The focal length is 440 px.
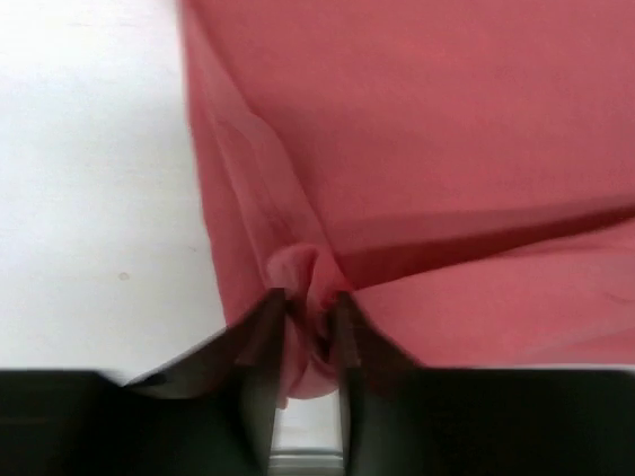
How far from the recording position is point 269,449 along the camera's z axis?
9.4 centimetres

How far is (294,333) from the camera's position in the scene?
0.512ft

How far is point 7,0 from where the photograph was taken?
6.68 inches

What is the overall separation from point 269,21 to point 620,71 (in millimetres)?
139

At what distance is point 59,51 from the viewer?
6.98 inches

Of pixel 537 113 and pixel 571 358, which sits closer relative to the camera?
pixel 537 113

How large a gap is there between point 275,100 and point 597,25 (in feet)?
0.415

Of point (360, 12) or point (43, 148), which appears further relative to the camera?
point (43, 148)

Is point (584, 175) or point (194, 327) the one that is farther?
point (194, 327)

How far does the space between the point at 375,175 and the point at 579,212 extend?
9.5cm

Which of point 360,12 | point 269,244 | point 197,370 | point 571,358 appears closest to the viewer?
point 197,370

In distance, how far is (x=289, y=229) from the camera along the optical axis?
0.194 metres

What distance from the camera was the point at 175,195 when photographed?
8.03 inches

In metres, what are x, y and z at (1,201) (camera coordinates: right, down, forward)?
(-0.147, -0.017, 0.207)

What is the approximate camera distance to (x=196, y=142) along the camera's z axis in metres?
0.190

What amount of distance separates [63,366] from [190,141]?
15.8 cm

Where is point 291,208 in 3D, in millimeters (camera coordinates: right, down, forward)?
(-11, -13, 193)

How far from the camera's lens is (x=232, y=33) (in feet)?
0.564

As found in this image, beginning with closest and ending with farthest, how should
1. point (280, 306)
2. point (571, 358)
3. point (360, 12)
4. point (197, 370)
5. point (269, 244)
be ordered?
point (197, 370), point (280, 306), point (360, 12), point (269, 244), point (571, 358)

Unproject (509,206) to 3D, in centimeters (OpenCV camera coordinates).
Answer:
(8.7, -1.4, 19.8)

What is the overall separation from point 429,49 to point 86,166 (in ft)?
0.506

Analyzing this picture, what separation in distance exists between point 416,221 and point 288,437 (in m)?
0.165

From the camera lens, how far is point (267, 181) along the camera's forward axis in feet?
0.621
